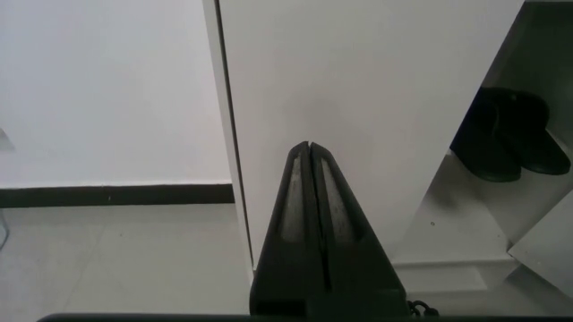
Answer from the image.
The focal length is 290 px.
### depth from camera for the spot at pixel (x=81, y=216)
67.4 cm

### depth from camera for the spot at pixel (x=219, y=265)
59.3 cm

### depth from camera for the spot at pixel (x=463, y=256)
47.5 cm

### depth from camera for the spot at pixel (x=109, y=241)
62.9 cm

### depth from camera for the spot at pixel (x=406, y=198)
34.3 cm

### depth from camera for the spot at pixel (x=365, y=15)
20.0 cm

